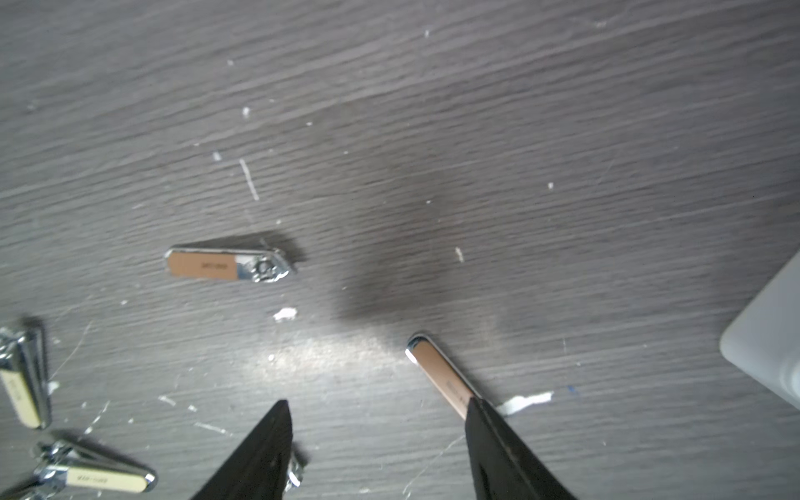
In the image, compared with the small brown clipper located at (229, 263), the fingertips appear lower.
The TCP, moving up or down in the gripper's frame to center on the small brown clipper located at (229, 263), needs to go 1.1 inches up.
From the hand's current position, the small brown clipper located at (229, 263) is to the left.
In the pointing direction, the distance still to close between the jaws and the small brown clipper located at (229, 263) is 1.8 inches.
